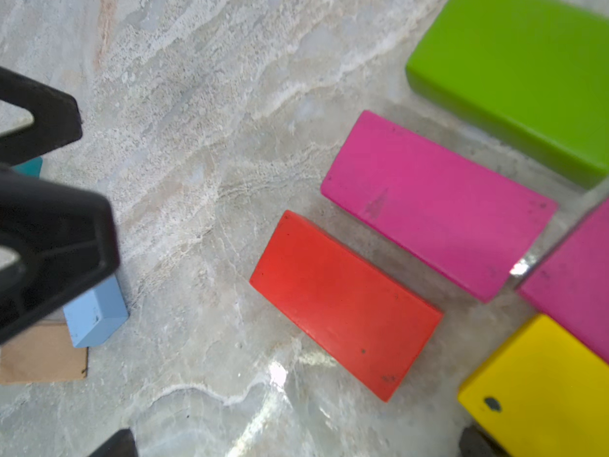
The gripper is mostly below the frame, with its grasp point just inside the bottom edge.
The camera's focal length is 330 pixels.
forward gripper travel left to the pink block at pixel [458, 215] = 24 millimeters.
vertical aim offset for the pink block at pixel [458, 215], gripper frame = Up: 57 millimeters.
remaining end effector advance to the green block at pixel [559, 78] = 31 millimeters.
